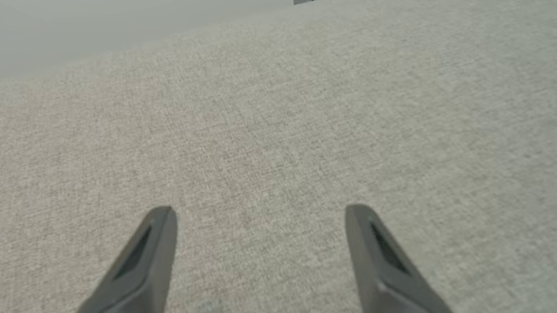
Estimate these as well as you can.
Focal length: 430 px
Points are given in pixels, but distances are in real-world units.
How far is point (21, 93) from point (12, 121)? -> about 3.8 centimetres
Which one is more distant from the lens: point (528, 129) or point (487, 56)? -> point (487, 56)
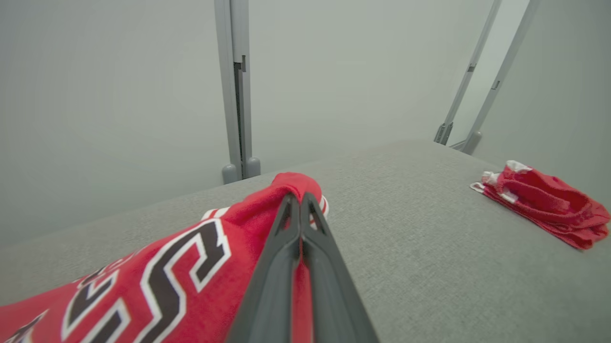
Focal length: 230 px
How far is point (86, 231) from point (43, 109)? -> about 26.4 centimetres
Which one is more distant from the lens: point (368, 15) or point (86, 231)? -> point (368, 15)
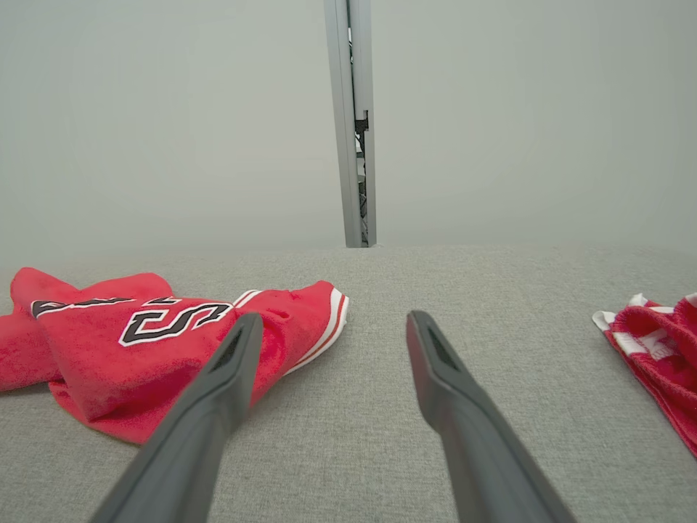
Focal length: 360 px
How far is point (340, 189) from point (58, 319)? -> about 54.6 centimetres
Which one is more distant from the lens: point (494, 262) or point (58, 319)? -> point (494, 262)
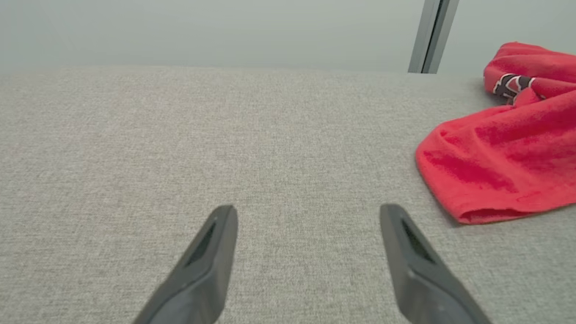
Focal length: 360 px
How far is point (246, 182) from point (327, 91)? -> about 16.0 centimetres
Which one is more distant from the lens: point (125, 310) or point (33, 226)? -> point (33, 226)
